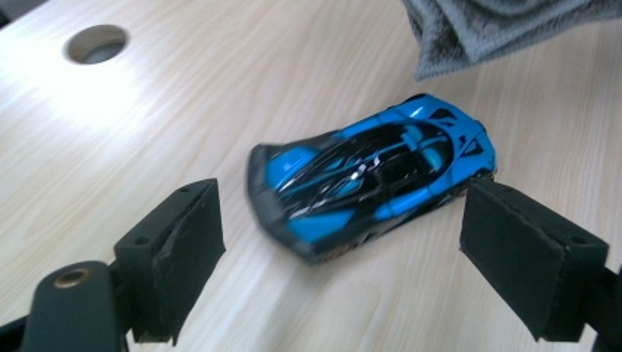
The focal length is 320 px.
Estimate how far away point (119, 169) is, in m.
0.204
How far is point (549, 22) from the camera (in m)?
0.128
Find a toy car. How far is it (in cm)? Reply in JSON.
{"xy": [342, 184], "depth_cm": 16.6}
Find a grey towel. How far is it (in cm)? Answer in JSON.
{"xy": [470, 31], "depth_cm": 12.5}
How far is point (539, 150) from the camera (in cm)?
21.3
